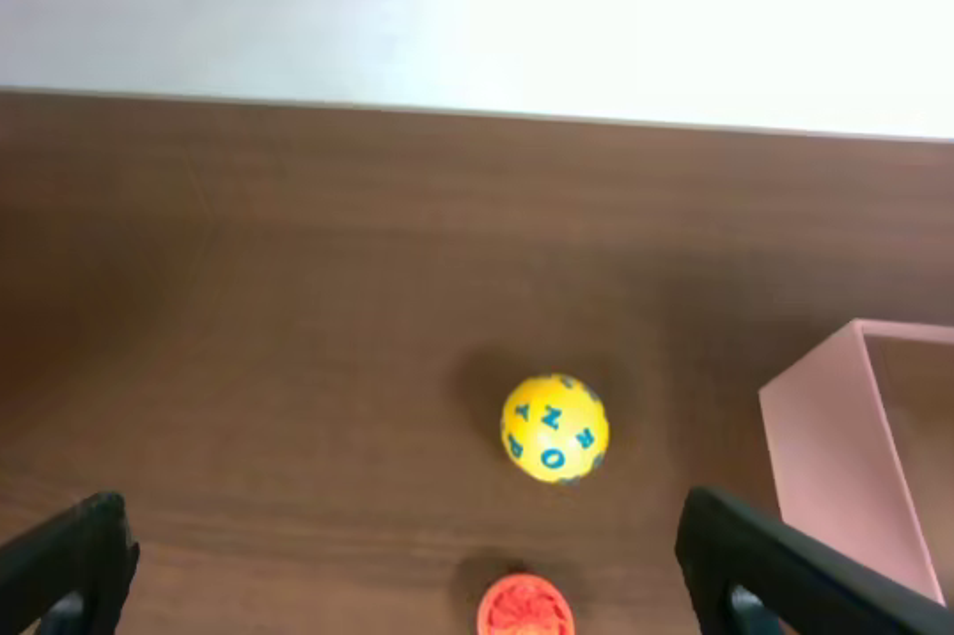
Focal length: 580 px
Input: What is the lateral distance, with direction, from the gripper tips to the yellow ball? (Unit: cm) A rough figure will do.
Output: Right: 8 centimetres
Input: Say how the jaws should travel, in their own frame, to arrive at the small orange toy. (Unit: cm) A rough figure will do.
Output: Right: 6 centimetres, down: 21 centimetres, forward: 15 centimetres
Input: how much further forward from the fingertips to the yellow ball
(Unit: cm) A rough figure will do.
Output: 20 centimetres
